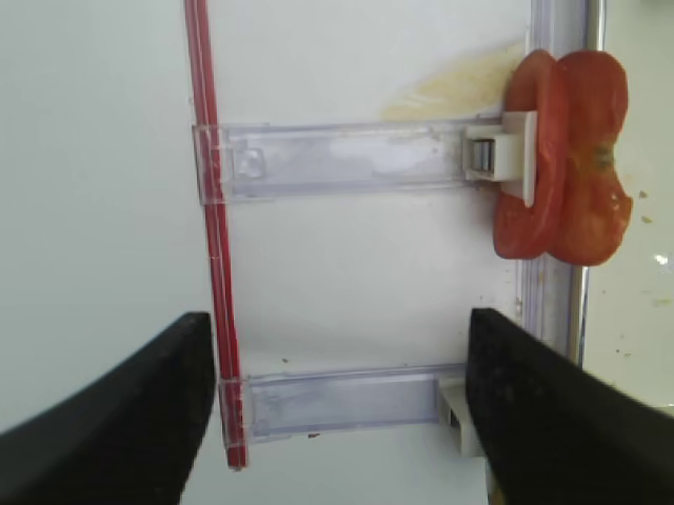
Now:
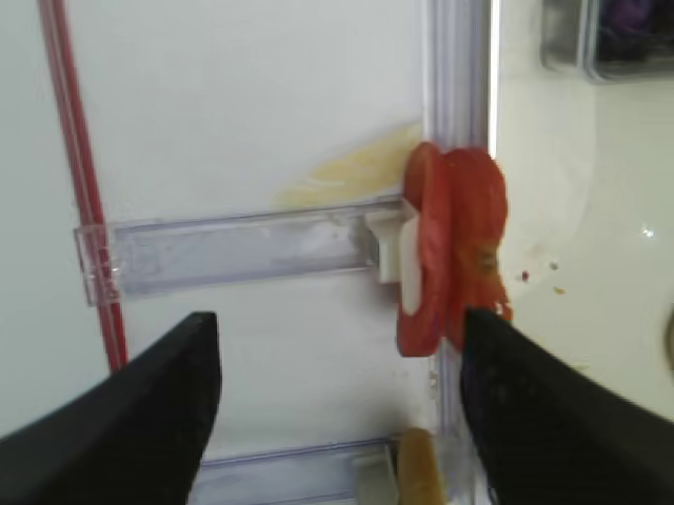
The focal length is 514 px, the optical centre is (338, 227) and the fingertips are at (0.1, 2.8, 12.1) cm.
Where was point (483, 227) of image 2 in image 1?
[602, 119]
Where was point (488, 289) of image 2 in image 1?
[603, 185]
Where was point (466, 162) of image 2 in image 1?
[582, 63]
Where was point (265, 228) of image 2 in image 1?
[369, 139]
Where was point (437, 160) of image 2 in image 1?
[551, 63]
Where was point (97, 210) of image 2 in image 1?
[212, 112]
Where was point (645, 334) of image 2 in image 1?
out of view
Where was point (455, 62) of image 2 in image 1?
out of view
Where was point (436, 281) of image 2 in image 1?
[554, 173]
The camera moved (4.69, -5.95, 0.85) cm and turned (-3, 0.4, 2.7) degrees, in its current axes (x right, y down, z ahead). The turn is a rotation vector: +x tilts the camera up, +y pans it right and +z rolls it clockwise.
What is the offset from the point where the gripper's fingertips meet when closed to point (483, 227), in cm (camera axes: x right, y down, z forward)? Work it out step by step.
In image 1: (602, 119)
Lens distortion: small
With the camera's turn undone = (602, 119) rotated by (3, -0.4, -2.7) degrees = (595, 79)
Parallax in y = 79 - 227 = -148 px
Pixels from centre = 79 - 227 = -148 px
Depth = (focal length · move down - pixels from centre · move ahead) / parallax = (514 · (-5.95) - (-148) · 0.85) / (-148) = (-3058.3 - (-125.8)) / (-148) = -2932.5 / (-148) = 19.8 cm
Right of the camera = (x - centre x) · depth / focal length = (483 - 338) · 19.8 / 514 = 5.6 cm
Down from the camera = (y - centre y) · depth / focal length = (227 - 227) · 19.8 / 514 = 0.0 cm
Offset = (right, down, depth) - fingertips = (5.6, 0.0, 19.8) - (0.1, 2.8, 12.1) = (5.5, -2.8, 7.7) cm
Is that point where the fingertips would close? no
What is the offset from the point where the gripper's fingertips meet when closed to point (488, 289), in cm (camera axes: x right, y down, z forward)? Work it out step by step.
In image 1: (603, 185)
Lens distortion: small
With the camera's turn undone = (603, 185) rotated by (3, -0.4, -2.7) degrees = (597, 146)
Parallax in y = 146 - 289 = -143 px
Pixels from centre = 146 - 227 = -81 px
Depth = (focal length · move down - pixels from centre · move ahead) / parallax = (514 · (-5.95) - (-81) · 0.85) / (-143) = (-3058.3 - (-68.85)) / (-143) = -2989.45 / (-143) = 20.9 cm
Right of the camera = (x - centre x) · depth / focal length = (488 - 338) · 20.9 / 514 = 6.1 cm
Down from the camera = (y - centre y) · depth / focal length = (289 - 227) · 20.9 / 514 = 2.5 cm
Offset = (right, down, depth) - fingertips = (6.1, 2.5, 20.9) - (0.1, 2.8, 12.1) = (6.0, -0.3, 8.8) cm
Is that point where the fingertips would close? no
